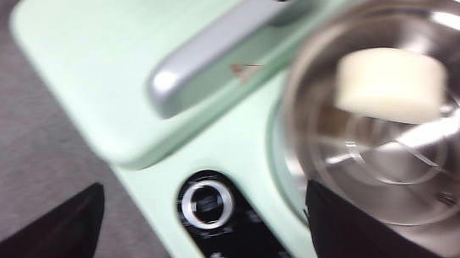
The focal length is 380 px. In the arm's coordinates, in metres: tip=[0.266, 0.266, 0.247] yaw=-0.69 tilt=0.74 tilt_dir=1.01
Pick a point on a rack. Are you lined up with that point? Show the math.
Rack: pixel (389, 157)
Spot straight below the gripper: (226, 222)
Error right in the picture ≈ 0.107 m
Error up in the picture ≈ 0.042 m
Picture right, in the arm's axes = (cos(yaw), sin(yaw)) = (cos(-0.69), sin(-0.69)) = (0.771, -0.637)
Picture up, in the arm's axes = (-sin(yaw), cos(yaw)) = (0.637, 0.771)
Move = error right × picture right + error up × picture up = 0.107 × (0.771, -0.637) + 0.042 × (0.637, 0.771) = (0.109, -0.036) m
Target = tip + move = (0.266, 0.266) + (0.109, -0.036) = (0.375, 0.230) m
Length of the move = √(0.109² + (-0.036)²) = 0.115 m
Lined up (within 0.02 m)? 0.115 ≥ 0.02, so no
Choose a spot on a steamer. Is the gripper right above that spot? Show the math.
Steamer: pixel (291, 123)
Spot straight below the gripper: (226, 222)
Error right in the picture ≈ 0.040 m
Error up in the picture ≈ 0.049 m
Picture right, in the arm's axes = (cos(yaw), sin(yaw)) = (cos(-0.69), sin(-0.69)) = (0.771, -0.637)
Picture up, in the arm's axes = (-sin(yaw), cos(yaw)) = (0.637, 0.771)
Move = error right × picture right + error up × picture up = 0.040 × (0.771, -0.637) + 0.049 × (0.637, 0.771) = (0.062, 0.012) m
Target = tip + move = (0.266, 0.266) + (0.062, 0.012) = (0.328, 0.278) m
Length of the move = √(0.062² + 0.012²) = 0.063 m
Lined up (within 0.02 m)? 0.063 ≥ 0.02, so no
